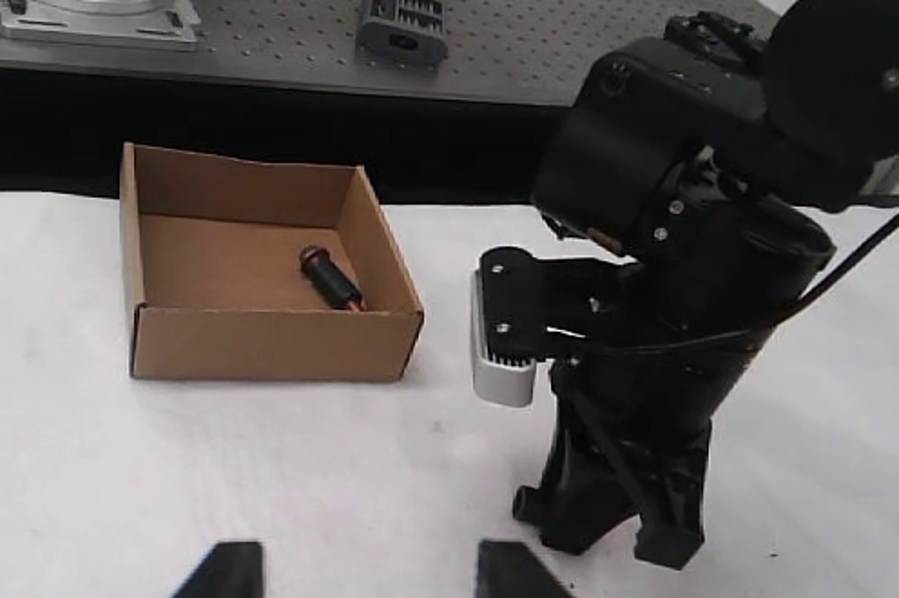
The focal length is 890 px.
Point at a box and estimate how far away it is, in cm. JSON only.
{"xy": [272, 345], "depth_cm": 46.4}
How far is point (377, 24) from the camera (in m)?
0.69
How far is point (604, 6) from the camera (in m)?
0.93
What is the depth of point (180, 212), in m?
0.57
